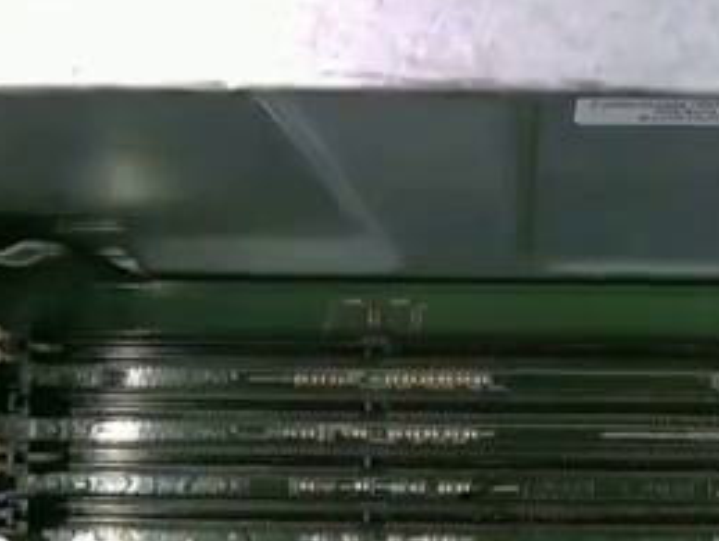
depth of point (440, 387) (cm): 20
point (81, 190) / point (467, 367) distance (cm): 8
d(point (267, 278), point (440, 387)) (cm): 4
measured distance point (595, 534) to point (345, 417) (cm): 5
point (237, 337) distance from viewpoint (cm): 21
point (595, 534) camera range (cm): 20
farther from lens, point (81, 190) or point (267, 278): point (267, 278)
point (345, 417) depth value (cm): 21
